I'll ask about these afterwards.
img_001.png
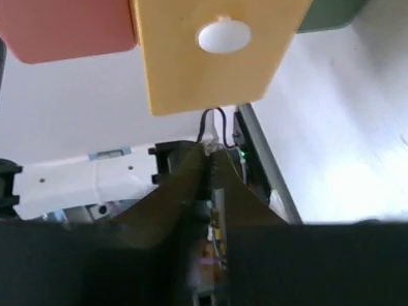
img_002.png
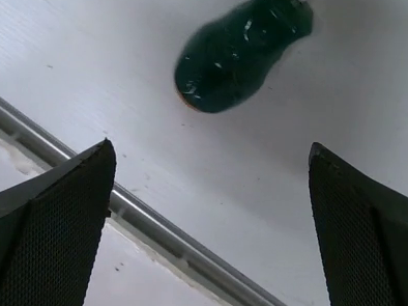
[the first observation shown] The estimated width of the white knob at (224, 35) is 0.022 m.
